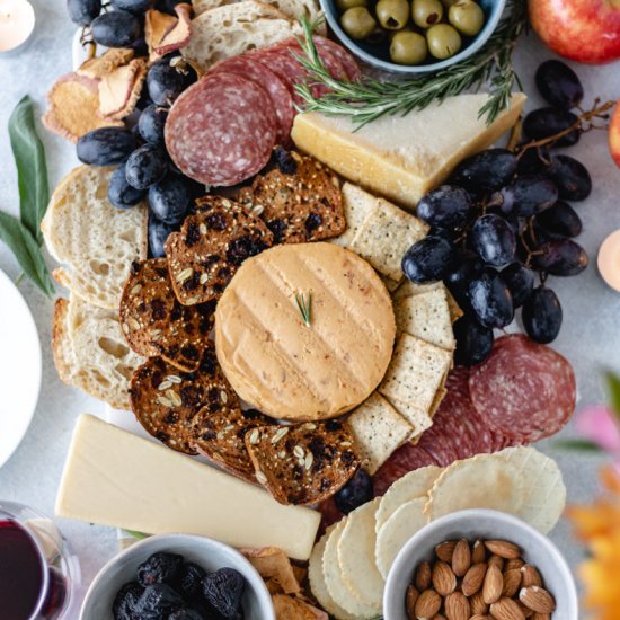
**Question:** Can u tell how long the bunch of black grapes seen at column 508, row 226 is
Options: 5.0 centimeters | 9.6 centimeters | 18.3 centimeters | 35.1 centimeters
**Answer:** 18.3 centimeters

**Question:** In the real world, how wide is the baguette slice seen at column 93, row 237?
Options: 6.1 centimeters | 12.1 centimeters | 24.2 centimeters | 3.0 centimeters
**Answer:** 6.1 centimeters

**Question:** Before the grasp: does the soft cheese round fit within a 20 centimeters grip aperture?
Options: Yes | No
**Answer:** Yes

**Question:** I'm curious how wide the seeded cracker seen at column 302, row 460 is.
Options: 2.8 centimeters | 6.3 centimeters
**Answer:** 6.3 centimeters

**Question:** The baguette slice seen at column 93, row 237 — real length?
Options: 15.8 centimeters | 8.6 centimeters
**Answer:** 8.6 centimeters

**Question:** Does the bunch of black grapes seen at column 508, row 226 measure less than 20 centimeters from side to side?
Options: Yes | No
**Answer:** Yes

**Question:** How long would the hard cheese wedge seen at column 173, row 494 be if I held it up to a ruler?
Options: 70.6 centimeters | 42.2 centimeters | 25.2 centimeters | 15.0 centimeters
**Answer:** 15.0 centimeters

